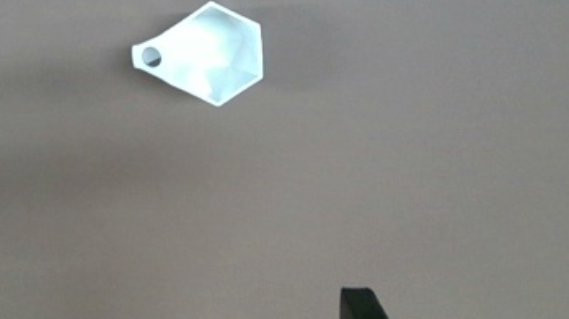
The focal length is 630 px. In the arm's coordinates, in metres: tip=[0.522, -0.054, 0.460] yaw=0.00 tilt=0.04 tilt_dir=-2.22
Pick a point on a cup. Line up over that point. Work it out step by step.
Cup: at (204, 52)
Where the gripper would land: (195, 65)
Offset right in the picture ≈ 0.008 m
Offset up in the picture ≈ 0.012 m
Picture right, in the arm's axes = (cos(yaw), sin(yaw)) = (cos(0.00), sin(0.00)) = (1.000, 0.000)
Picture up, in the arm's axes = (-sin(yaw), cos(yaw)) = (0.000, 1.000)
Move = offset right * picture right + offset up * picture up = 0.008 * (1.000, 0.000) + 0.012 * (0.000, 1.000) = (0.008, 0.012) m
New position = tip + move = (0.522, -0.054) + (0.008, 0.012) = (0.530, -0.042) m
Distance to move = sqrt(0.008^2 + 0.012^2) = 0.014 m
Lined up before the move (within 0.02 m)? 0.014 < 0.02, so yes
